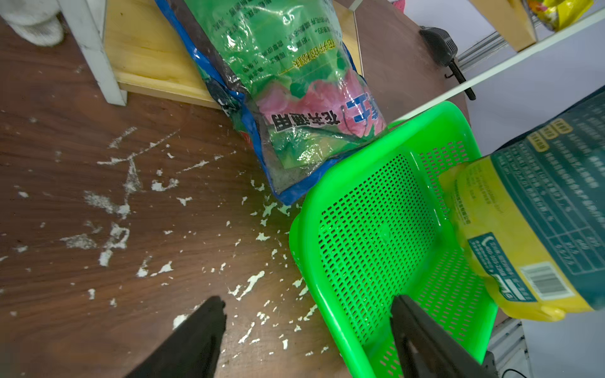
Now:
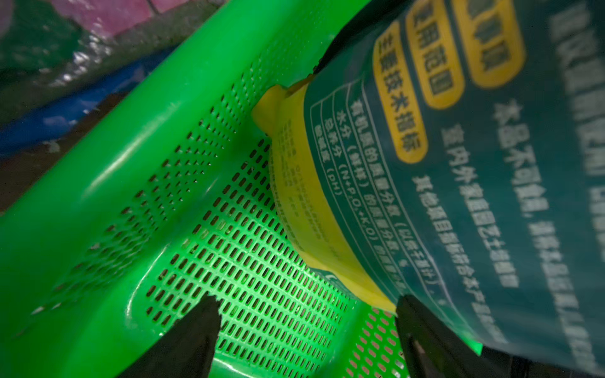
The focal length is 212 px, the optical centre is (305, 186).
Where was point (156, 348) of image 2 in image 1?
on the gripper
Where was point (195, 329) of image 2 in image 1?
on the gripper
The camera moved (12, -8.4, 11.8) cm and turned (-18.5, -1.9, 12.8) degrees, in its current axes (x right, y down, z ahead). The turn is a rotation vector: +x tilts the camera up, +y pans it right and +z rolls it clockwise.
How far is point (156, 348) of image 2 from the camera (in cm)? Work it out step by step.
Same point in image 1: it moves with the camera, so can't triangulate
Depth by eye ≈ 6.3 cm
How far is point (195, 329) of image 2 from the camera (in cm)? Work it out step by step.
Same point in image 1: it moves with the camera, so can't triangulate
Depth by eye ≈ 7.4 cm
